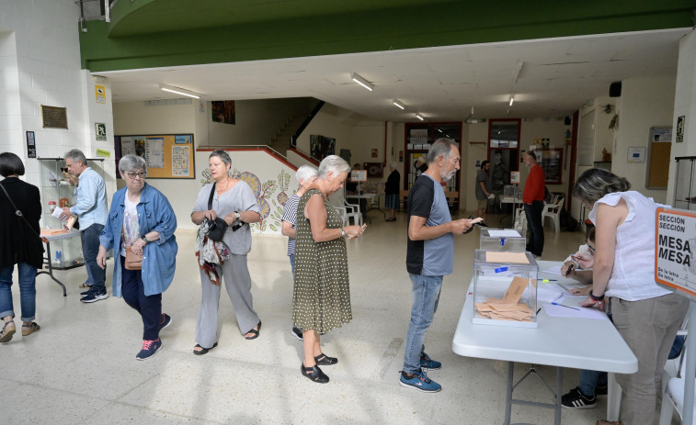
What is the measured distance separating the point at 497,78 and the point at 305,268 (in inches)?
219

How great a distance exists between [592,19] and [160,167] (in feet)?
27.2

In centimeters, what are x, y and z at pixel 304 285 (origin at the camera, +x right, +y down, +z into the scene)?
(-27, 46, 281)

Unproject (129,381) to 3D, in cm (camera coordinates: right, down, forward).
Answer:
(-148, 114, 300)

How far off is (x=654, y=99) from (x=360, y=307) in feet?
19.5

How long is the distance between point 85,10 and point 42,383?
18.7 ft

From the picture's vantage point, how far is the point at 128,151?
9688mm

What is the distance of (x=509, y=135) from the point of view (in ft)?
44.8

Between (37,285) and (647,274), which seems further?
(37,285)

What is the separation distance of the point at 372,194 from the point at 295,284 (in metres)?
8.92

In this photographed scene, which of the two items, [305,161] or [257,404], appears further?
[305,161]

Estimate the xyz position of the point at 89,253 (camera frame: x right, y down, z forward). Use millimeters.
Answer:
(-2779, 445, 4777)

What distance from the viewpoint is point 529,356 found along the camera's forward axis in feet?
5.83

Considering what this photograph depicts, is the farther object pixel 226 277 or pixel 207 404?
pixel 226 277

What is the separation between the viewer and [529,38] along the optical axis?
15.8 ft

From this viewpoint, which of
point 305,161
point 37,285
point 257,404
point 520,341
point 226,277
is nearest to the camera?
point 520,341

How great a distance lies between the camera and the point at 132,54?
21.1 ft

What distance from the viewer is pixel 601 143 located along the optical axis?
8.48 m

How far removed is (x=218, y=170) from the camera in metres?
3.31

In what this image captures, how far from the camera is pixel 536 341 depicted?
6.21 ft

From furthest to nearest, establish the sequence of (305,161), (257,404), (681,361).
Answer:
1. (305,161)
2. (257,404)
3. (681,361)

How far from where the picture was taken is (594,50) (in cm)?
530

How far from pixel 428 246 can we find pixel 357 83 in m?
5.49
